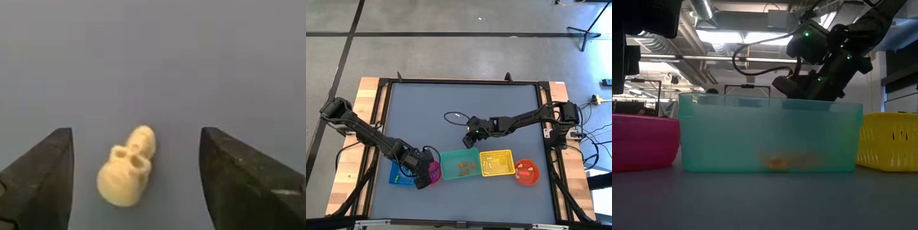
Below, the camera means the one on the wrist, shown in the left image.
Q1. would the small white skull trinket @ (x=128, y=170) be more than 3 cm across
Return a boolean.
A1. False

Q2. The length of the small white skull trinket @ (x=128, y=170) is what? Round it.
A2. 3 cm

